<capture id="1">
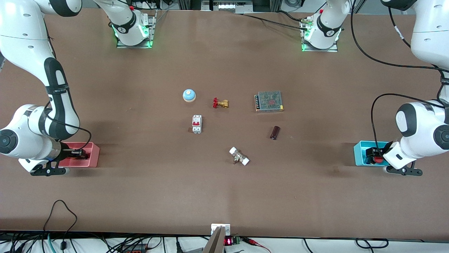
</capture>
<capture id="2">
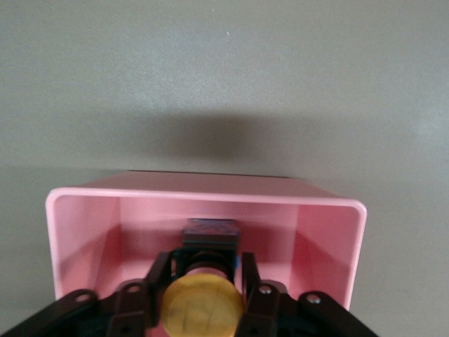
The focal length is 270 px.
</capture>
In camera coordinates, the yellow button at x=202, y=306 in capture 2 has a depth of 12.1 centimetres.
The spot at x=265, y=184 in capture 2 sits 16.2 centimetres from the camera.
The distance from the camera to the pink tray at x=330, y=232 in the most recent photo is 15.7 centimetres.
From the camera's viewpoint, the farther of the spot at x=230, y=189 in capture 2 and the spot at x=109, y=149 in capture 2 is the spot at x=109, y=149 in capture 2.
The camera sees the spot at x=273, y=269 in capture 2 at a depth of 20.7 centimetres.
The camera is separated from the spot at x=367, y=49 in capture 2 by 18.0 centimetres.
